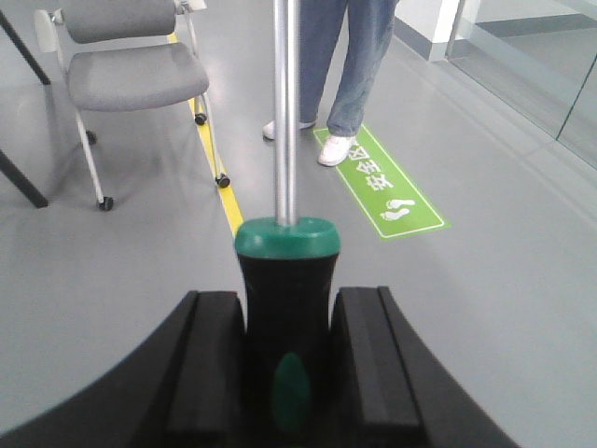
The surface at (256, 194) sits 1.8 m from the camera.
The surface at (530, 39) is at a depth of 2.2 m.
From the look of it, the surface at (399, 166) is 2.0 m from the camera.
The range from the camera to the surface at (160, 74) is 1.6 m.
Along the camera's viewing axis, the surface at (242, 397) is 0.1 m out.
The surface at (428, 49) lies at roughly 2.7 m from the camera.
Between the surface at (406, 165) and the surface at (428, 49), the distance is 1.1 m.
